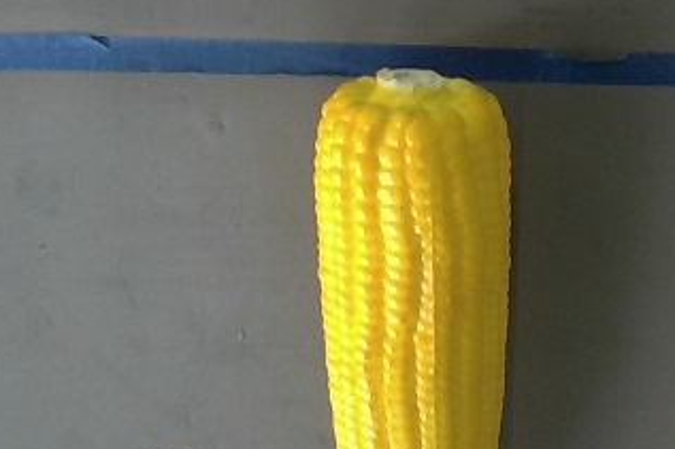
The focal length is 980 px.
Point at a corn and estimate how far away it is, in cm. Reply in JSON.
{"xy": [412, 143], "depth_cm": 23.9}
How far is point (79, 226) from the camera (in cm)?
28.8
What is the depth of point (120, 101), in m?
0.278
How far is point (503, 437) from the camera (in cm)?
31.4
